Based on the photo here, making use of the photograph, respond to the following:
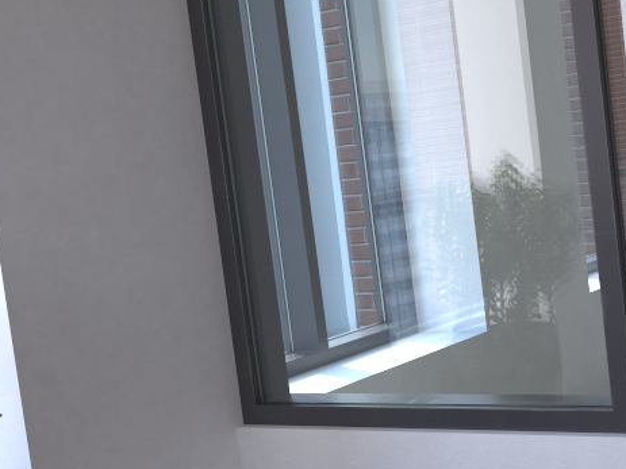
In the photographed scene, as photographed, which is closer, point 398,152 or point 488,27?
point 488,27

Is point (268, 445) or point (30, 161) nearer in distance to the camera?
point (30, 161)

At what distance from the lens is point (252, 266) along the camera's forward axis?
143 inches

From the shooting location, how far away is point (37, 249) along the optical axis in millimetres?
3153

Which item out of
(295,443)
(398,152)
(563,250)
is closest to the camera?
(563,250)

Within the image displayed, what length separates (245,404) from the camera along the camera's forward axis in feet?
12.1

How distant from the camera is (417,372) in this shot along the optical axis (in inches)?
130

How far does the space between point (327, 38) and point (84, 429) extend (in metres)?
1.25

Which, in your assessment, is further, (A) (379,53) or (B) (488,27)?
(A) (379,53)

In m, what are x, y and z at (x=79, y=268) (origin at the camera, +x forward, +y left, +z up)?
(3.25, 0.61, -0.09)

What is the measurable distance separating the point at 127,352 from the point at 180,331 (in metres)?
0.21

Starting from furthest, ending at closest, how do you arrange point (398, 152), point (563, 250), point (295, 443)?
point (295, 443) > point (398, 152) > point (563, 250)

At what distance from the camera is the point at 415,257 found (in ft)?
10.7

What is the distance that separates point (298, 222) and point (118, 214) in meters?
0.51

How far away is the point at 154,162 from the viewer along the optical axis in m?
3.50

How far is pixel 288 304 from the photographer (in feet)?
11.7

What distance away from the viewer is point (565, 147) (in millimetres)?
2959

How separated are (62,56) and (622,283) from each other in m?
1.58

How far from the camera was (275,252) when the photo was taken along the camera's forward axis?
11.8 feet

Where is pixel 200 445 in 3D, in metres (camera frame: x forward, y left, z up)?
(3.55, 0.33, -0.62)

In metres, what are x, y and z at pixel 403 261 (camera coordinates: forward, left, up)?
(3.30, -0.25, -0.07)

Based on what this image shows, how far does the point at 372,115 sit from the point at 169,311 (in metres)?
0.82

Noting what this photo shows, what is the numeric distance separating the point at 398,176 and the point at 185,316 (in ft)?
2.52
